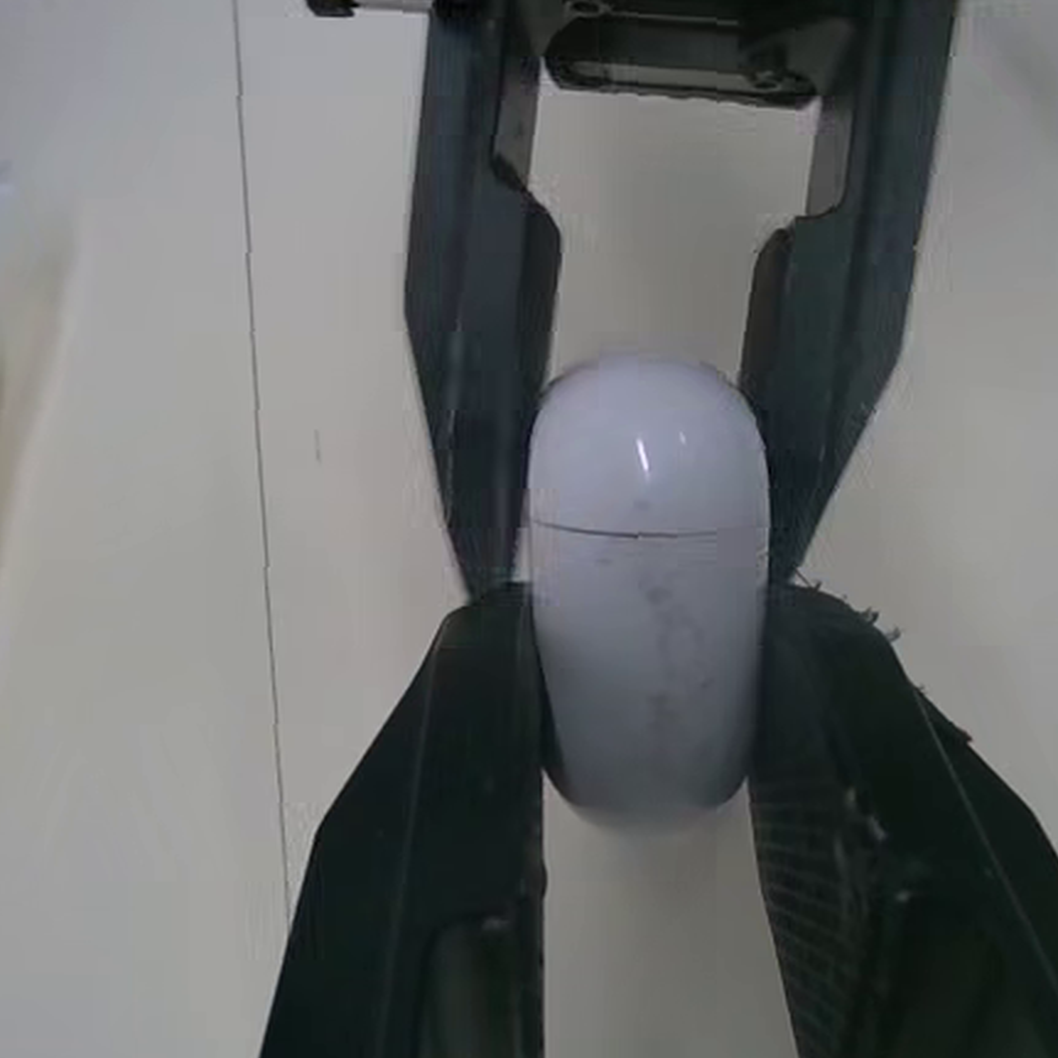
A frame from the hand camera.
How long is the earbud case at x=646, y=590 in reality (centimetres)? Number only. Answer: 4.1
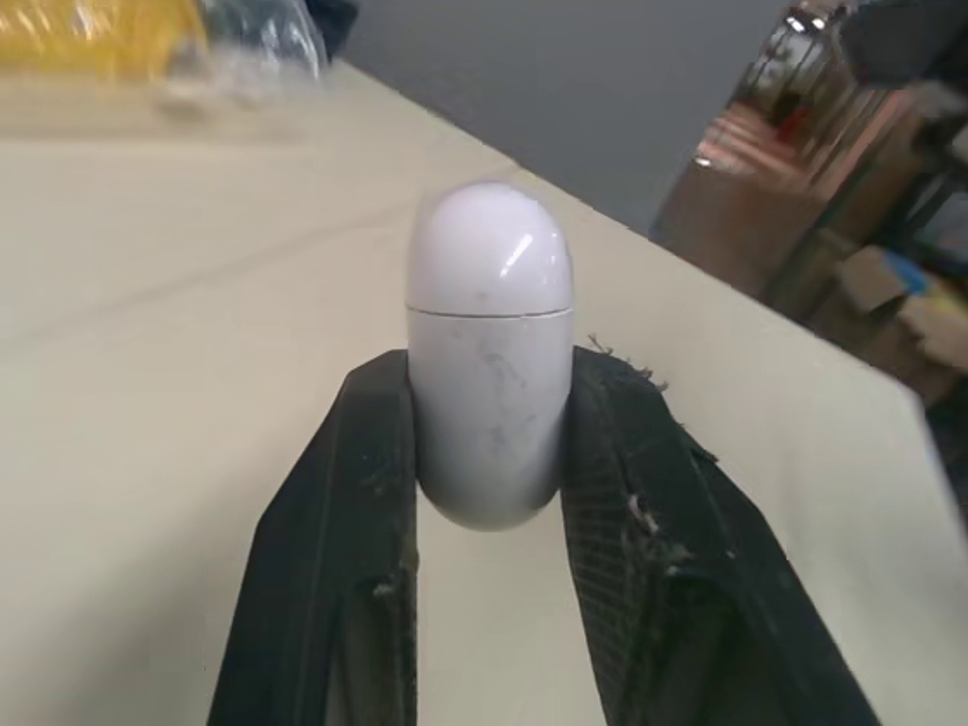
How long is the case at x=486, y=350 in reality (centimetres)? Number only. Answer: 4.1
